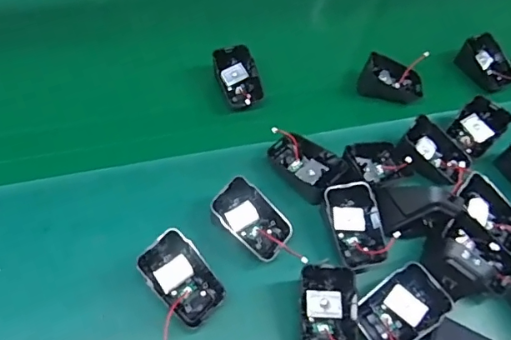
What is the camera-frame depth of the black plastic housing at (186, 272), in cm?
37.7
